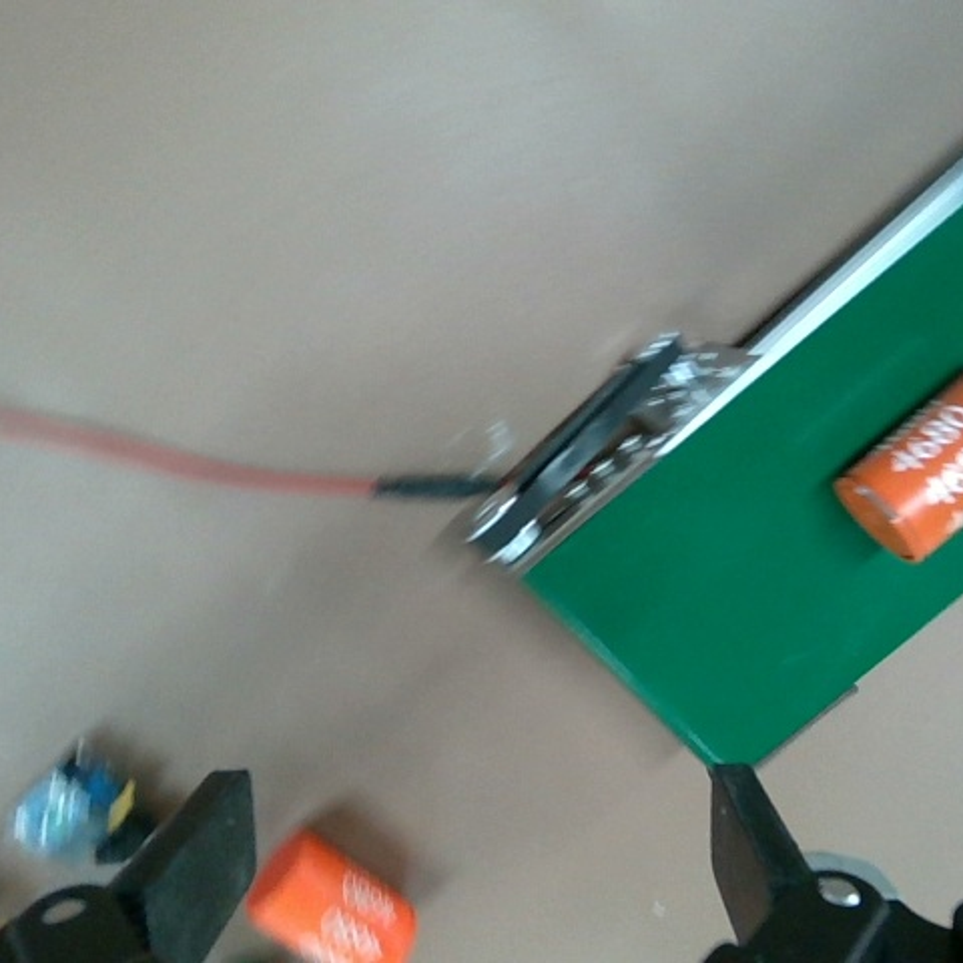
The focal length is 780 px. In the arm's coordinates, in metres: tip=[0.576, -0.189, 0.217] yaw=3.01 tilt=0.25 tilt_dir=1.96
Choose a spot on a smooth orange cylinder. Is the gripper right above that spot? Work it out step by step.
Smooth orange cylinder: pixel (313, 901)
Spot straight below the gripper: (454, 481)
Offset right in the image ≈ -0.084 m
Offset up in the image ≈ -0.206 m
Image right, in the arm's axes = (cos(yaw), sin(yaw)) = (cos(3.01), sin(3.01)) = (-0.991, 0.131)
Image up, in the arm's axes = (-sin(yaw), cos(yaw)) = (-0.131, -0.991)
Move = offset right × image right + offset up × image up = -0.084 × (-0.991, 0.131) + (-0.206) × (-0.131, -0.991) = (0.110, 0.193) m
Goal = tip + move = (0.576, -0.189) + (0.110, 0.193) = (0.686, 0.004) m
Length of the move = √(0.110² + 0.193²) = 0.222 m
Lined up (within 0.02 m)? 0.222 ≥ 0.02, so no
